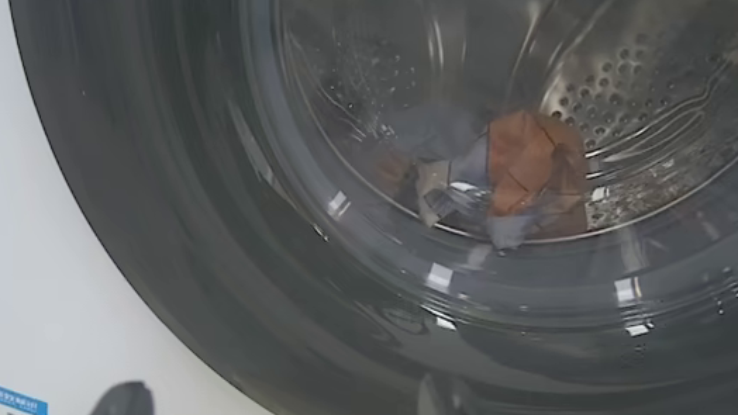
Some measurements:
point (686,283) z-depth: 364 millimeters
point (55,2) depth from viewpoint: 278 millimeters
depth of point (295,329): 349 millimeters
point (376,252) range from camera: 377 millimeters
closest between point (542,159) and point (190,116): point (190,116)
